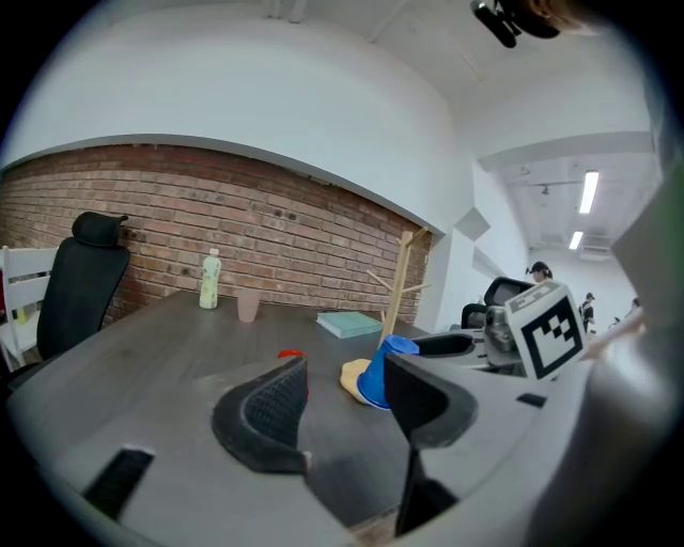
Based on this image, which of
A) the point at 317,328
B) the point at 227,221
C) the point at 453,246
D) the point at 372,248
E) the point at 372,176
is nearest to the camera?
the point at 317,328

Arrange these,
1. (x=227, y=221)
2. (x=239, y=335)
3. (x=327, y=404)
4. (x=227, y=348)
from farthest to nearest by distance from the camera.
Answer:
(x=227, y=221) > (x=239, y=335) > (x=227, y=348) > (x=327, y=404)

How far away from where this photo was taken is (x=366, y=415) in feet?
0.75

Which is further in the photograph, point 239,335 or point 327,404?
point 239,335

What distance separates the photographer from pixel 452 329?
102.1cm

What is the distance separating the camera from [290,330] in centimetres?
51.5

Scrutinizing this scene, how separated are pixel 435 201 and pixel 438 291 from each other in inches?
25.96

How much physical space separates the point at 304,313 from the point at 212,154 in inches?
35.98

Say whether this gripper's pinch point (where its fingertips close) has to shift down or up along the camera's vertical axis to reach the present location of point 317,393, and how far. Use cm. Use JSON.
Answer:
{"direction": "down", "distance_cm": 17.6}

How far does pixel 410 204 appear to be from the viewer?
0.92 metres

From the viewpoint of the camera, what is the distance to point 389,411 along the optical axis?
239 mm

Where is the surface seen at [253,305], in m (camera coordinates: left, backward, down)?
(0.312, -0.509, 0.109)

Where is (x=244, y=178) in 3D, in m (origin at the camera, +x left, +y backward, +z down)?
(0.482, -0.638, -0.458)

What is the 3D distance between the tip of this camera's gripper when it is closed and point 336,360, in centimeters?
33.9

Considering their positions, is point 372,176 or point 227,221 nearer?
point 227,221

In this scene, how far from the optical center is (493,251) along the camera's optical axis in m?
1.58

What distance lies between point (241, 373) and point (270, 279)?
0.74m

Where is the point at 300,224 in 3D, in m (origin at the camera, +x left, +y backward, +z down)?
(0.221, -0.785, -0.249)

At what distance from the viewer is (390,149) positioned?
0.81 metres

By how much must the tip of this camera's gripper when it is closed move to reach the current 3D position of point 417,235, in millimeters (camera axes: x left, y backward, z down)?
(-122, -158, -121)

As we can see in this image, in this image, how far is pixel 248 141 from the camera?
51.0 centimetres

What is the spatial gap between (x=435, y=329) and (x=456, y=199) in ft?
3.31

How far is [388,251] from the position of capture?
1043 mm

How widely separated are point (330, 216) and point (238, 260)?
0.52 metres

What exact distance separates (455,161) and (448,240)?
0.74m

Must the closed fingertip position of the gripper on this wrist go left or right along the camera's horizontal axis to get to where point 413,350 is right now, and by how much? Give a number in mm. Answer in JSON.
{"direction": "right", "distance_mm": 75}
